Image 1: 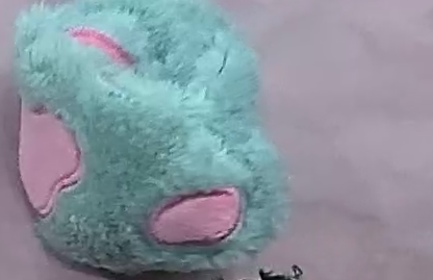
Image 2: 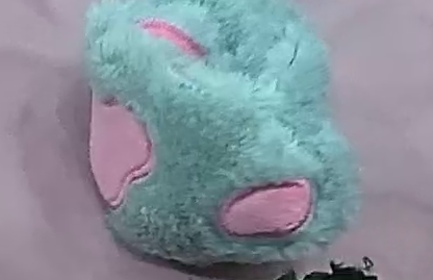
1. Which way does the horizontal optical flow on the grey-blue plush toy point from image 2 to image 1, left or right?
left
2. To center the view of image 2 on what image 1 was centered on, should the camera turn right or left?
right
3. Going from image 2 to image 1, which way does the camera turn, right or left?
right
